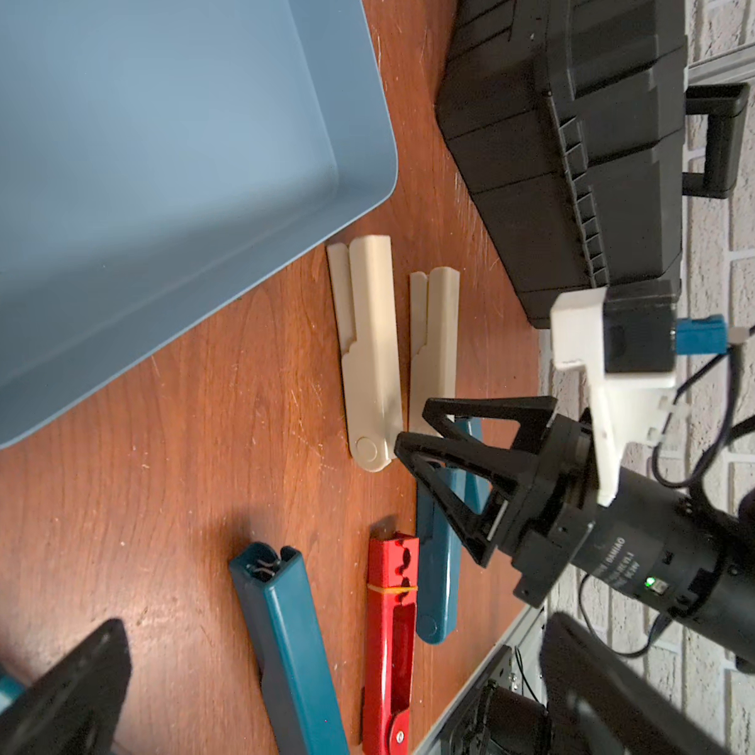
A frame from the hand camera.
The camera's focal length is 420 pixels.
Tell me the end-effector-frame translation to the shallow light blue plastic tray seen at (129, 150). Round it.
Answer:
9 cm to the left, 9 cm up and 14 cm forward
